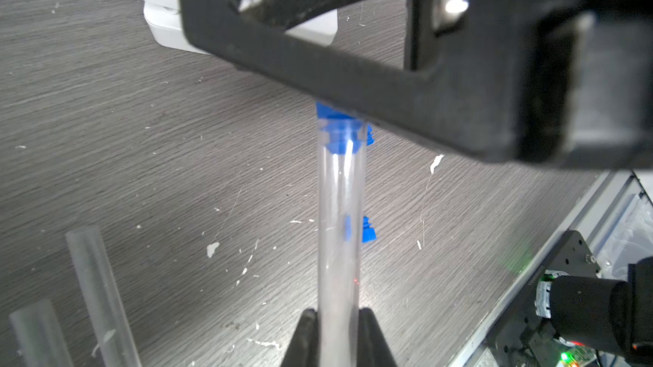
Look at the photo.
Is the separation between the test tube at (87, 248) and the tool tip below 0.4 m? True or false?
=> True.
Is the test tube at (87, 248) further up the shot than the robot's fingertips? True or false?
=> True.
